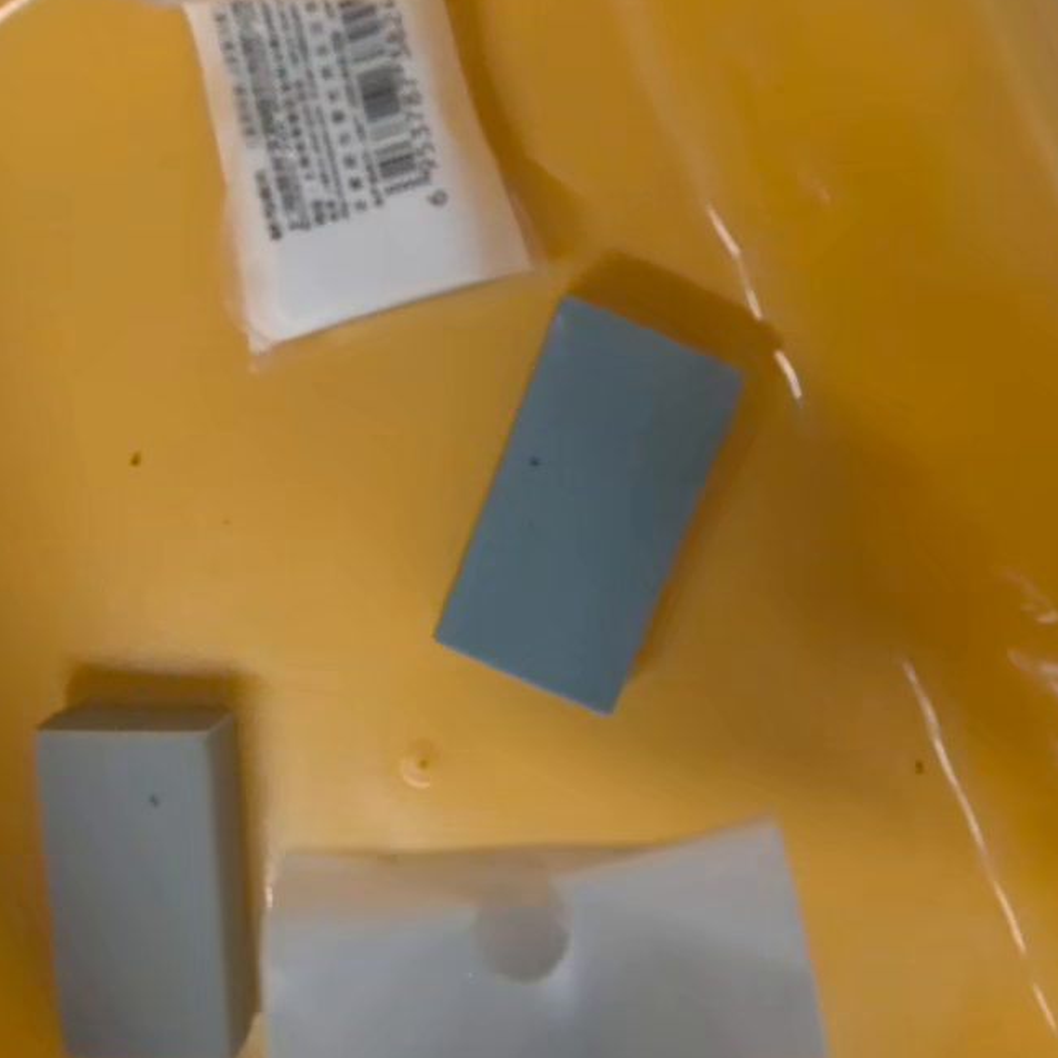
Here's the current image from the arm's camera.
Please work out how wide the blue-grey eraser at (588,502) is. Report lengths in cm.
about 2.5 cm
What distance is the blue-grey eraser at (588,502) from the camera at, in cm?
about 13.8 cm
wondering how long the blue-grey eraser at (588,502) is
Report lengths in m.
about 0.044 m
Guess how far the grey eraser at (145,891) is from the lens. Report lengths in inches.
about 5.9 in
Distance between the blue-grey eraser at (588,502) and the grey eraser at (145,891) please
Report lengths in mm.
about 78 mm
